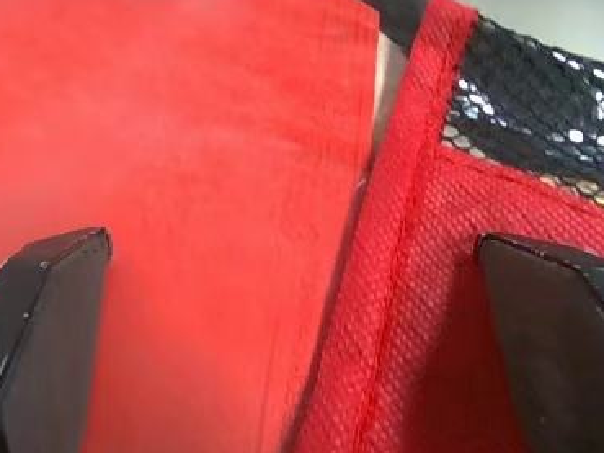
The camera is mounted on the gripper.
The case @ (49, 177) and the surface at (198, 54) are 44 mm apart.
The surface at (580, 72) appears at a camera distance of 132 mm.
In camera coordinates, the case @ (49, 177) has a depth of 114 mm.
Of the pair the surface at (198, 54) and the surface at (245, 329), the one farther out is the surface at (198, 54).
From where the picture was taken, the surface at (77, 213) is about 111 mm away.
